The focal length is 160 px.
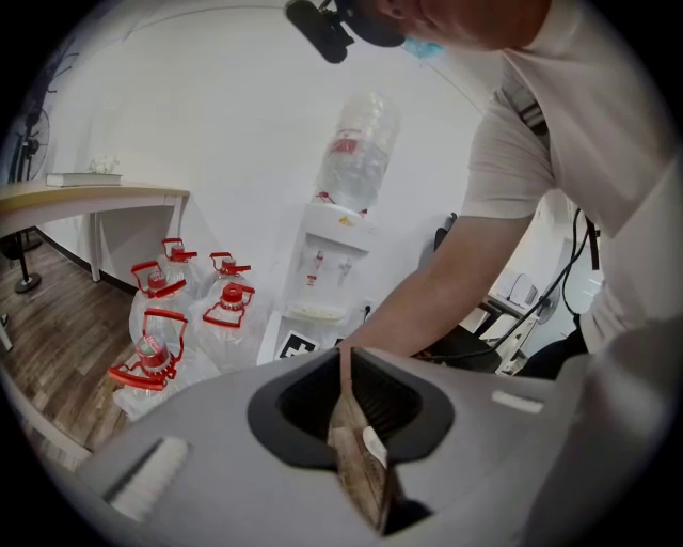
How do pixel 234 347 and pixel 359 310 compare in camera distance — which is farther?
pixel 359 310

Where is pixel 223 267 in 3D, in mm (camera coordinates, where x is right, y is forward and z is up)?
(-517, 603, 16)

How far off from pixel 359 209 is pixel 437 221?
2.136ft

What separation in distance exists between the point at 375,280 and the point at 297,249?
0.604 meters

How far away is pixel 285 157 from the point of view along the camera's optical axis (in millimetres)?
664

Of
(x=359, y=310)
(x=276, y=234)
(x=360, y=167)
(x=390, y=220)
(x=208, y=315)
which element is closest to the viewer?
(x=208, y=315)

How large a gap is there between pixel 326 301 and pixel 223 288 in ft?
1.280

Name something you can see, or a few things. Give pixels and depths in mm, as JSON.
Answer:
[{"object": "bottle", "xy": [359, 128], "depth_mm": 475}, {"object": "dispenser", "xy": [324, 271], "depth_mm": 620}]

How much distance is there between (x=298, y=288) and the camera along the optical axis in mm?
617

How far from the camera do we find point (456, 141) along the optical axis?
80.2 centimetres

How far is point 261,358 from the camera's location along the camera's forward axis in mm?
411

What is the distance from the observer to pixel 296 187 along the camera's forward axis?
0.728 metres

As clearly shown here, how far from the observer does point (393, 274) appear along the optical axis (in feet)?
3.367

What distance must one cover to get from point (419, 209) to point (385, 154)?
494 mm

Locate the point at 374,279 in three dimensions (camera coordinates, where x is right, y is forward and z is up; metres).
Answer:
(0.196, 1.005, -0.051)

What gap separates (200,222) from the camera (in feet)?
2.164

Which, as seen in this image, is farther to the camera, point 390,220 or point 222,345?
point 390,220

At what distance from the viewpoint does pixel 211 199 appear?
0.641 m
